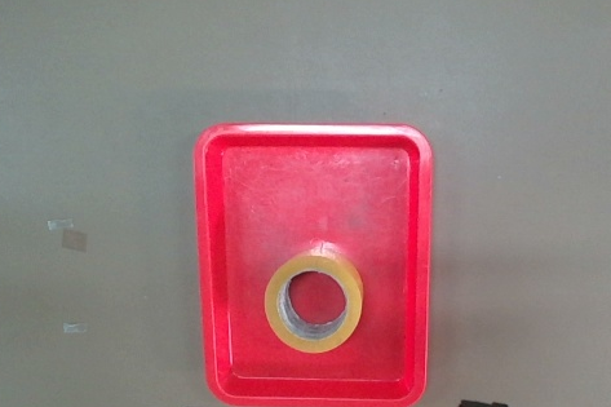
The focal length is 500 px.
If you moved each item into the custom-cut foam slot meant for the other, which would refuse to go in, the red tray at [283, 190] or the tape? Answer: the red tray
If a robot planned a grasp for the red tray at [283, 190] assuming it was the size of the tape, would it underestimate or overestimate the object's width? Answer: underestimate
